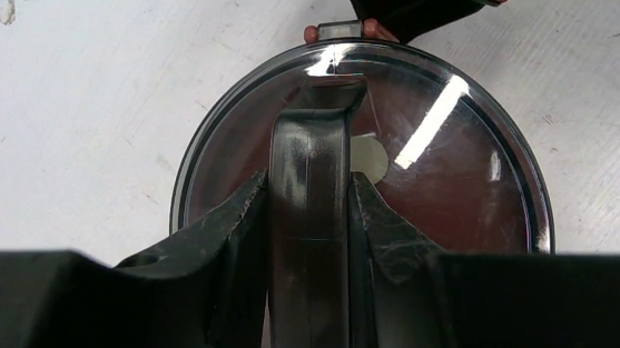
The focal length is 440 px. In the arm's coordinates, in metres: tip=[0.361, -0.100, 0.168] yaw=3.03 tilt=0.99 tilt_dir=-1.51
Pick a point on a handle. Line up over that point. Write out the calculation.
Handle: pixel (310, 172)
Going straight down, the gripper lands at: (312, 182)
Offset right in the image ~ 0.007 m
Offset up in the image ~ 0.003 m
Image right, in the arm's axes = (cos(yaw), sin(yaw)) = (cos(3.03), sin(3.03)) = (-0.994, 0.111)
Image up, in the arm's axes = (-sin(yaw), cos(yaw)) = (-0.111, -0.994)
Move = offset right * image right + offset up * image up = 0.007 * (-0.994, 0.111) + 0.003 * (-0.111, -0.994) = (-0.007, -0.002) m
Goal = tip + move = (0.361, -0.100) + (-0.007, -0.002) = (0.354, -0.102) m
Distance to move = sqrt((-0.007)**2 + (-0.002)**2) = 0.007 m
Lined up before moving (within 0.02 m)? 0.007 < 0.02, so yes
